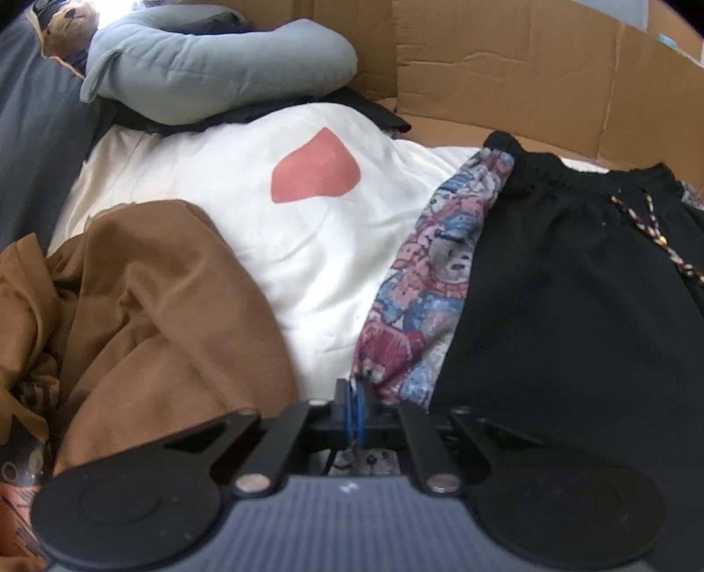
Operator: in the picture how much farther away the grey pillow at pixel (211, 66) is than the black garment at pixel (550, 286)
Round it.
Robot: 3 cm
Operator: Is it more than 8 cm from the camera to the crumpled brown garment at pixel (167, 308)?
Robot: yes
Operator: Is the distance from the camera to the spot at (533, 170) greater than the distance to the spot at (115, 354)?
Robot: yes
